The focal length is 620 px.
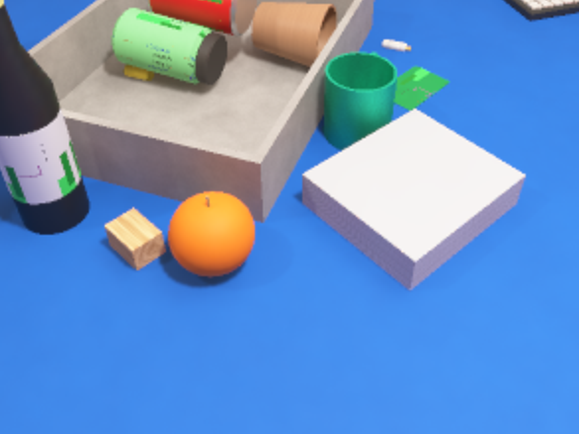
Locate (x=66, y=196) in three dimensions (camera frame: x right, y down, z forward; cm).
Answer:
(-19.6, -2.0, 57.0)

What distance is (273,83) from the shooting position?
752mm

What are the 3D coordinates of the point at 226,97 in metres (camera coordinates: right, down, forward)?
(-0.073, -0.142, 0.732)

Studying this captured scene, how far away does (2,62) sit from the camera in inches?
18.68

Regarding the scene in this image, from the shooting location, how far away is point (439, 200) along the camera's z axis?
0.556 metres

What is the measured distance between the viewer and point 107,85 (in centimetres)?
75.1

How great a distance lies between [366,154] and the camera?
601 mm

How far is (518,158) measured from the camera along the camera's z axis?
65.4 centimetres

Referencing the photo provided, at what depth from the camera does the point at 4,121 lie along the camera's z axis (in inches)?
19.54

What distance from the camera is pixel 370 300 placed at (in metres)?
0.532

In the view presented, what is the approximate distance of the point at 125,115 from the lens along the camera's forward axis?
0.710 meters

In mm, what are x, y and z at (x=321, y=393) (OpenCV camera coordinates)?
(25, 129, 476)
